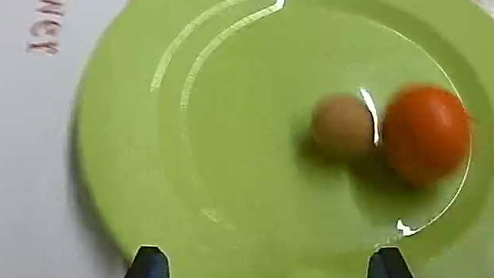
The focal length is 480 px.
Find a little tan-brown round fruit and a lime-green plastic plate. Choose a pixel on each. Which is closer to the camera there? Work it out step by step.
Little tan-brown round fruit: pixel (341, 128), depth ≈ 19.5 cm
Lime-green plastic plate: pixel (201, 86), depth ≈ 22.1 cm
Compare the depths: 19.5 < 22.1
Answer: little tan-brown round fruit
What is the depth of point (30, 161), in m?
0.200
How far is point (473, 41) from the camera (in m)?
0.239
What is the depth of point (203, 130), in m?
0.208
